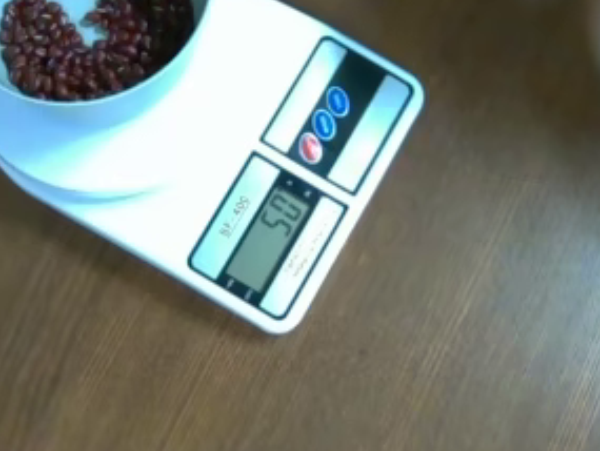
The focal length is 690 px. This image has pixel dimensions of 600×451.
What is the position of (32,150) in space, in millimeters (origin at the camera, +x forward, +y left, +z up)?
(322, 130, 37)

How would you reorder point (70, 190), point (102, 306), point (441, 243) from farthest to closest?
point (441, 243) → point (102, 306) → point (70, 190)

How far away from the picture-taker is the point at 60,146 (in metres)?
0.321

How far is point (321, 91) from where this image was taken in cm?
36.2

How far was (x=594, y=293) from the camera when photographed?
1.192 feet

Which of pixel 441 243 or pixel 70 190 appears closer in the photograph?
pixel 70 190

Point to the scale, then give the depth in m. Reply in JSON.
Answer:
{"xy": [253, 180], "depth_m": 0.345}

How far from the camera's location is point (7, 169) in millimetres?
337

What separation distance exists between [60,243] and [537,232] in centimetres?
24.9

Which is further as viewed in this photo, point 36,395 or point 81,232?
point 81,232

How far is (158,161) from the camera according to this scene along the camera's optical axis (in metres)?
0.329

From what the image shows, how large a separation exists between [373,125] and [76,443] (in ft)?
0.723

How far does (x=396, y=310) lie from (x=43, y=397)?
185mm

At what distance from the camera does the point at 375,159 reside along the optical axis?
0.359 m

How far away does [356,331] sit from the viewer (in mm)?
349

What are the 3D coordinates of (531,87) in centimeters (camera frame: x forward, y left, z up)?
(39.3, -12.3, 7.3)

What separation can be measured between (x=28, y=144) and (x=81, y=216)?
1.68 inches

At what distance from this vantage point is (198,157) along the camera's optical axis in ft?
1.117
